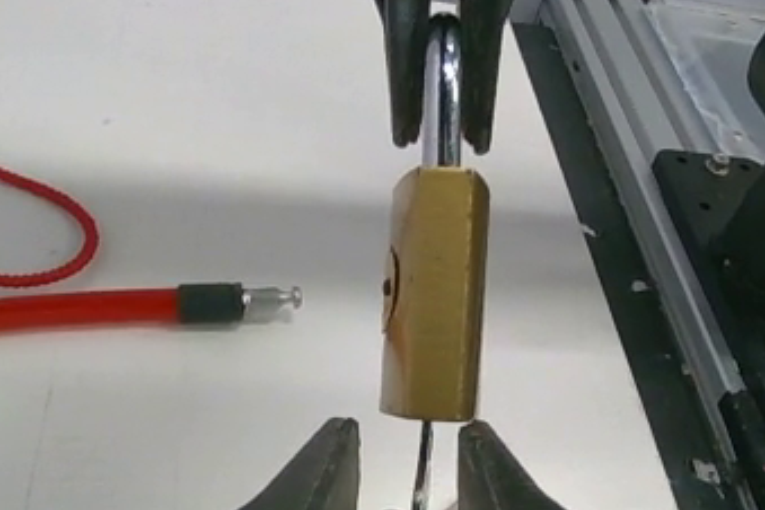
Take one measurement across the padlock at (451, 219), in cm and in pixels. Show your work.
True size: about 1.5 cm
Opposite edges: (391, 216), (487, 222)
Apparent size = sqrt((487 - 391)^2 + (222 - 216)^2) = 96 px
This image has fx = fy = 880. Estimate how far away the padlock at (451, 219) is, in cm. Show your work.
Distance = focal length * true size / apparent size = 880 * 1.5 / 96 = 13.8 cm
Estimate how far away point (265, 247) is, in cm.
39.3
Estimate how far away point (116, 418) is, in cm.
31.8
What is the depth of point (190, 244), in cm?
38.4
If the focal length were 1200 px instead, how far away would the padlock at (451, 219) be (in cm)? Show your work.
Distance = focal length * true size / apparent size = 1200 * 1.5 / 96 = 18.8 cm
